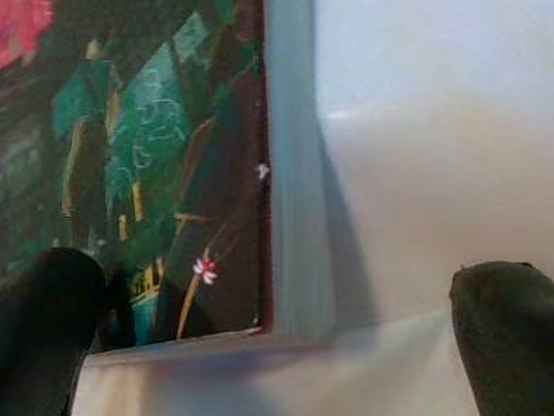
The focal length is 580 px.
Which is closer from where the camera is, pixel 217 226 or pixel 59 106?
pixel 217 226

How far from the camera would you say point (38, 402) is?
0.069 m

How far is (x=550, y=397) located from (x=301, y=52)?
70mm

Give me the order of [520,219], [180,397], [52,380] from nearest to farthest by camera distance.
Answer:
1. [52,380]
2. [520,219]
3. [180,397]

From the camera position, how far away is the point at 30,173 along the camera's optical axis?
13.4 centimetres

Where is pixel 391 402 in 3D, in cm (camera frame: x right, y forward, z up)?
(2.0, 9.9, -3.4)

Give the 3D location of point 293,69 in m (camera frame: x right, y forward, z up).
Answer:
(0.003, 0.104, 0.025)

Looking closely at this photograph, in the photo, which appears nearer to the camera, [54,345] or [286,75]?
[54,345]

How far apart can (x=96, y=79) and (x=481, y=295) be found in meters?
0.090

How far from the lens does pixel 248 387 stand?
111mm

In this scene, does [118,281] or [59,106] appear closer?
[118,281]

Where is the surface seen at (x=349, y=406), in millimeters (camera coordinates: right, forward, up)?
(13, 102, -36)

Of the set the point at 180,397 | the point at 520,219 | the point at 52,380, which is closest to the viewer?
the point at 52,380

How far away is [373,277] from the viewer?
0.339 ft

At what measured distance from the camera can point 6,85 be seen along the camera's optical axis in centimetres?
15.3

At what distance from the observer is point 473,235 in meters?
0.097

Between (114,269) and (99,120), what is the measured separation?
0.035 metres

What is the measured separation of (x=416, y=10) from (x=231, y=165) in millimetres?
45

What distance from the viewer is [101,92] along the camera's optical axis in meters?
0.122

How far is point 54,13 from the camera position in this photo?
14.5 centimetres

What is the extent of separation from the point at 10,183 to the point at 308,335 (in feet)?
0.289

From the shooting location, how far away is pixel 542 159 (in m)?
0.094
